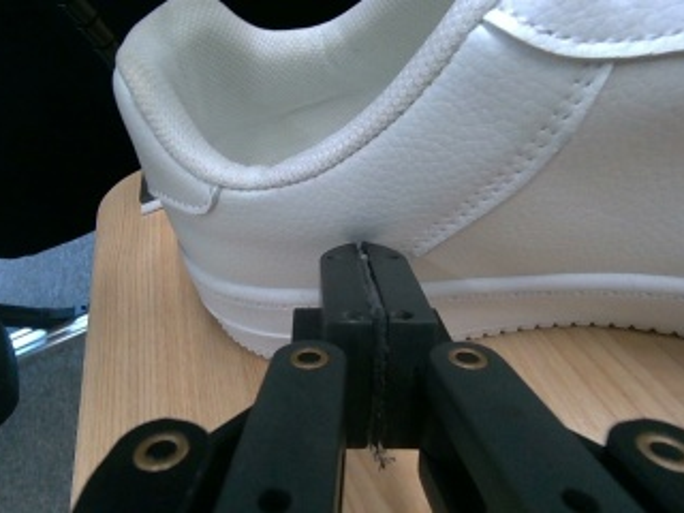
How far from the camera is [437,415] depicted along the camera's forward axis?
72mm

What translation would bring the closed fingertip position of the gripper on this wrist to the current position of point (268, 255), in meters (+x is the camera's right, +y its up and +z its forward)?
(-0.022, 0.007, 0.005)

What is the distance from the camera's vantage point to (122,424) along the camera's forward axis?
0.502 ft

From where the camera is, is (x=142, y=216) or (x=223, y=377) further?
(x=142, y=216)

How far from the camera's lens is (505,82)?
8.2cm

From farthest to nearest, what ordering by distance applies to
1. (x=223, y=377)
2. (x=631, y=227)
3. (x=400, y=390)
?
(x=223, y=377) > (x=631, y=227) > (x=400, y=390)

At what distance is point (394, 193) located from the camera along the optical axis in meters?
0.100

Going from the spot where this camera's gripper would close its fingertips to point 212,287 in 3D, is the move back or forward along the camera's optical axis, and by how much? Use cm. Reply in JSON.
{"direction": "forward", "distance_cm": 2.3}

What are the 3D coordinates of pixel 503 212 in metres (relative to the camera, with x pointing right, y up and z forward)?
(0.034, 0.009, 0.100)

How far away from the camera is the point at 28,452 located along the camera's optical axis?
882mm

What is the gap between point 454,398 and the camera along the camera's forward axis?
0.062m

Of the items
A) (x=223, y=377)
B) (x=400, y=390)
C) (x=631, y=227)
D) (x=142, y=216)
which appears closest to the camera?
(x=400, y=390)

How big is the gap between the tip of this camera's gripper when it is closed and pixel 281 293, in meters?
0.021

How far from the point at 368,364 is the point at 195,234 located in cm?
6.6

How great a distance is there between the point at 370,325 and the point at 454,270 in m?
0.036

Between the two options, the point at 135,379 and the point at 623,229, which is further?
the point at 135,379

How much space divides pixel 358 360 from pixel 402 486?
2.51 inches

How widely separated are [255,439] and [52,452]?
1.051 metres

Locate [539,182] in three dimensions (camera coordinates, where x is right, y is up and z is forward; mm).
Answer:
(39, 15, 93)

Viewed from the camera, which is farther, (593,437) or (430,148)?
(593,437)

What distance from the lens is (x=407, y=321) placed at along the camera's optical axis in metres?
0.073

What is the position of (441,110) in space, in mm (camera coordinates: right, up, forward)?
(18, 27, 87)

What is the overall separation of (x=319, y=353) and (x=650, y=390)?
101 mm

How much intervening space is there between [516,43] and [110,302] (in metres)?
0.182

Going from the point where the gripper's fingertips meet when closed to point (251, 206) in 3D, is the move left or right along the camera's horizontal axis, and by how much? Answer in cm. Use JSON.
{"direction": "left", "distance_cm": 2.4}

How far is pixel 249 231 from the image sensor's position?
0.112 meters

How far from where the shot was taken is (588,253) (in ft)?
0.354
